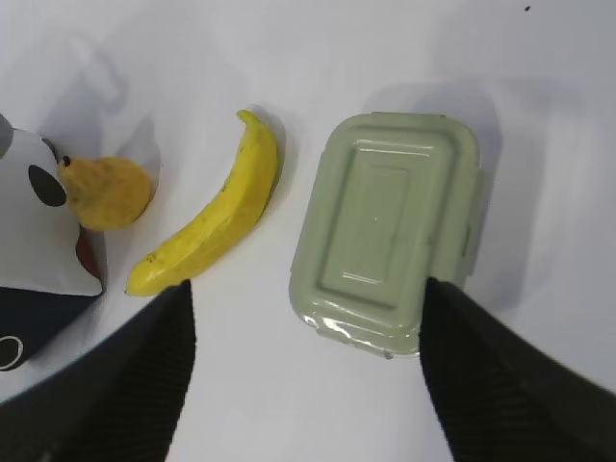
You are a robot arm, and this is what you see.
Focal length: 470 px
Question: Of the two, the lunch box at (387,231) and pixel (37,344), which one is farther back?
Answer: Pixel (37,344) is further.

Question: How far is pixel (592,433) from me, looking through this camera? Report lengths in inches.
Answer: I'd estimate 2.4 in.

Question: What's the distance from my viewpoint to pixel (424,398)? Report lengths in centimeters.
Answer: I'd estimate 30.3 cm.

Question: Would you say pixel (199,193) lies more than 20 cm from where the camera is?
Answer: yes

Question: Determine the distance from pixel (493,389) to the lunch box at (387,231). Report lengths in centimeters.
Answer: Roughly 20.1 cm.

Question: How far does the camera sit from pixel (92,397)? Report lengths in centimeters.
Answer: It's 7.1 cm away.

